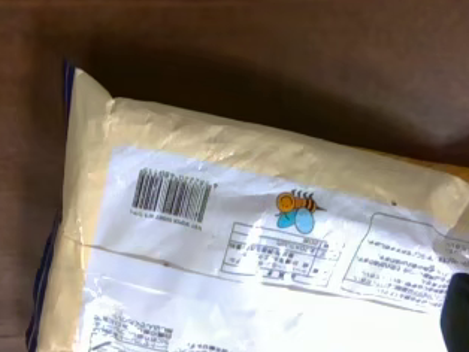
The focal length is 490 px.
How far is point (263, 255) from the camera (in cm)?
17.4
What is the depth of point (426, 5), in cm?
18.2
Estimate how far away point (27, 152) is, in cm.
19.5
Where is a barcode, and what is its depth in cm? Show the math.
Pixel: (172, 196)
Edge pixels: (136, 186), (207, 203)
Size in pixels = √((207 - 136)² + (203 - 186)²) = 73 px
Real size ≈ 2.5 cm
Distance from the camera = focal length × real size / size in pixels = 490 × 2.5 / 73 = 16.8 cm
